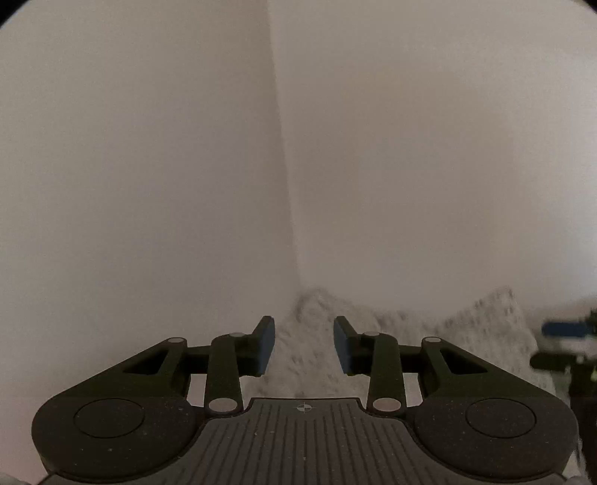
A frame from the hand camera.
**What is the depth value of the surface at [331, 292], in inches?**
Around 12.8 in

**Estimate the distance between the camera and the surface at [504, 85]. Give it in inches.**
Around 6.8 in

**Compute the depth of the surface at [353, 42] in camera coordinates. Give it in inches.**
Around 7.6 in

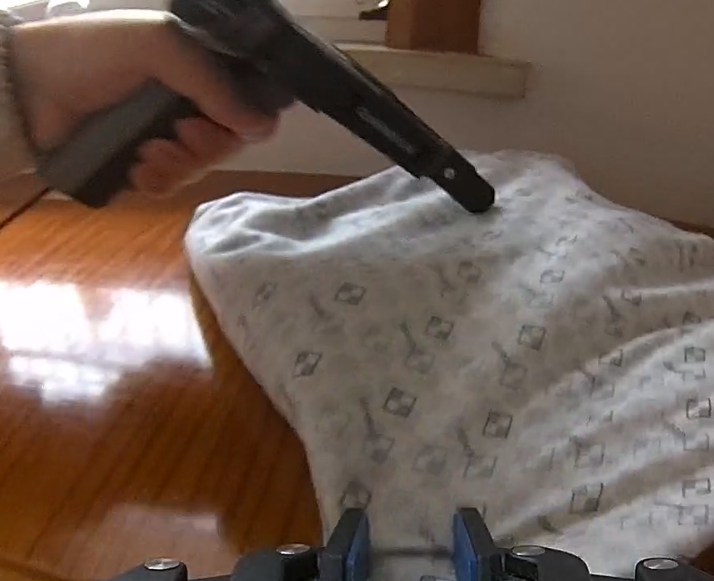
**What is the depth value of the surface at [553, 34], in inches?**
Around 17.4 in

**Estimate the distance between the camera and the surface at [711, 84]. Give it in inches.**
Around 16.7 in

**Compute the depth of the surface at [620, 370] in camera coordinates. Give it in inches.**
Around 7.9 in

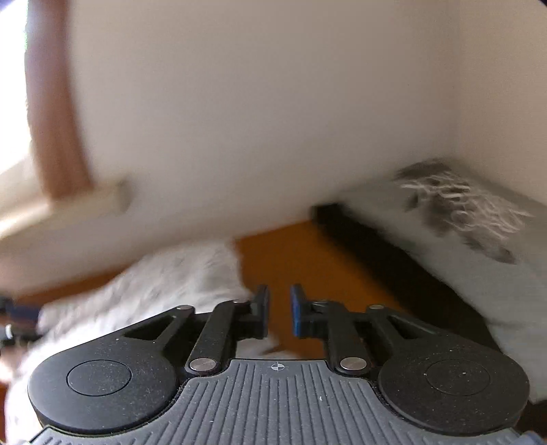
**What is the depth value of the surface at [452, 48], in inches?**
Around 11.0 in

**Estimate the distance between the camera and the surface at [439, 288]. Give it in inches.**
Around 7.3 in

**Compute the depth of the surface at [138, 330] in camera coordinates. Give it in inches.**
Around 2.7 in

